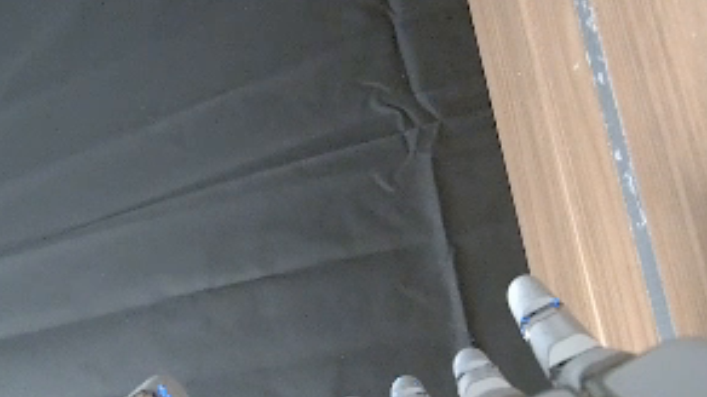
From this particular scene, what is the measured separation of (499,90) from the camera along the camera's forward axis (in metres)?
0.515

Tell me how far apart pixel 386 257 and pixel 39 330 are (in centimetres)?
38.1

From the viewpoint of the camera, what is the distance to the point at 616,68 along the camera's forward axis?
273mm

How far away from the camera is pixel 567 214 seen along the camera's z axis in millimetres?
380

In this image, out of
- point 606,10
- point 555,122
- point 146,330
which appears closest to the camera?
point 606,10

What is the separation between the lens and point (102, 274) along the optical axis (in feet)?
1.853

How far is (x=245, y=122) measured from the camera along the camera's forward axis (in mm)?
591

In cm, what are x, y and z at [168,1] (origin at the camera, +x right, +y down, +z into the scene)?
(-21.3, -20.2, 64.9)

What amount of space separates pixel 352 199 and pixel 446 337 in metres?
0.157

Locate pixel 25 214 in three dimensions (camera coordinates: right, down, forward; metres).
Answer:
(-0.373, 0.018, 0.601)

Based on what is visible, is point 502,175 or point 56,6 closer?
point 502,175

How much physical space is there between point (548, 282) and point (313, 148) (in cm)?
26.0

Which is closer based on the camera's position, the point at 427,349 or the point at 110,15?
the point at 427,349

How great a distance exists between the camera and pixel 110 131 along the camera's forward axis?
2.013 ft

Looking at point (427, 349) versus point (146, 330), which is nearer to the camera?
point (427, 349)

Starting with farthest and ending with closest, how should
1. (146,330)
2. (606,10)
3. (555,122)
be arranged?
(146,330) > (555,122) > (606,10)

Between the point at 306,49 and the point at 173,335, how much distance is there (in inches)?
12.22

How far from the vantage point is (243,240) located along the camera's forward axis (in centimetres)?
55.4

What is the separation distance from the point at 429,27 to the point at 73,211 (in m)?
0.424

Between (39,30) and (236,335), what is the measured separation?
0.427 meters

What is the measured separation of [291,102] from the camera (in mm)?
589

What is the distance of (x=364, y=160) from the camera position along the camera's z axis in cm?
56.0

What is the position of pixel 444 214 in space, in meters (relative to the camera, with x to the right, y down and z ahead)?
(0.088, 0.017, 0.537)
